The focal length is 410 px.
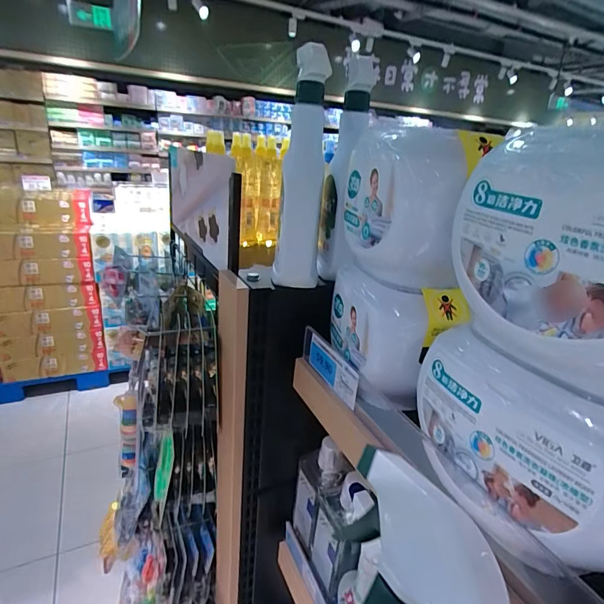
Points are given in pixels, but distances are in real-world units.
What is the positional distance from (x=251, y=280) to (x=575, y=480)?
1.180ft

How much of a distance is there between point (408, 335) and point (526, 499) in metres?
0.148

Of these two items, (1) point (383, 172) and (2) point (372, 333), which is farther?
(2) point (372, 333)

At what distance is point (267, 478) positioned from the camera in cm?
57.6

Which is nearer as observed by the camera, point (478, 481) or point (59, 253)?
point (478, 481)

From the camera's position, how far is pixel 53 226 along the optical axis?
2305mm

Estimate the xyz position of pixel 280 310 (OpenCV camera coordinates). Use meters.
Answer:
(-0.025, 0.010, 0.477)

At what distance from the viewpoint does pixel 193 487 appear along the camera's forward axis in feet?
2.143

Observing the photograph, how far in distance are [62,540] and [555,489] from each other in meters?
2.118

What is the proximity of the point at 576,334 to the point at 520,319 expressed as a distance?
0.097ft

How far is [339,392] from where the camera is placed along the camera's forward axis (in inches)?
16.37

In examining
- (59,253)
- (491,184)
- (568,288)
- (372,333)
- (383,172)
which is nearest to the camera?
(568,288)

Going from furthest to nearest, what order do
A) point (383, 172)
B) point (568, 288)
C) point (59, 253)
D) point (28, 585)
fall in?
point (59, 253)
point (28, 585)
point (383, 172)
point (568, 288)

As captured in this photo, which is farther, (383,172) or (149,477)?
(149,477)

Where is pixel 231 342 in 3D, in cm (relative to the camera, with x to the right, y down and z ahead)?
(-9.7, 5.6, 56.7)

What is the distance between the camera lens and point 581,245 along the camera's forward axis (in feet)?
0.646

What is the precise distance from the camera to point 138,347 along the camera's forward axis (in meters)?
0.642

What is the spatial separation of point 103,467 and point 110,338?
0.800m

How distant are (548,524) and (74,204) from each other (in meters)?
2.732

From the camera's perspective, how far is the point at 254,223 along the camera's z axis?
0.862 m

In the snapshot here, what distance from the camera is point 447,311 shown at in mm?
349

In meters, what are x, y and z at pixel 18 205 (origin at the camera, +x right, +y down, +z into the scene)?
(-1.570, -0.532, 2.271)

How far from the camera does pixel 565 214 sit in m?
0.202
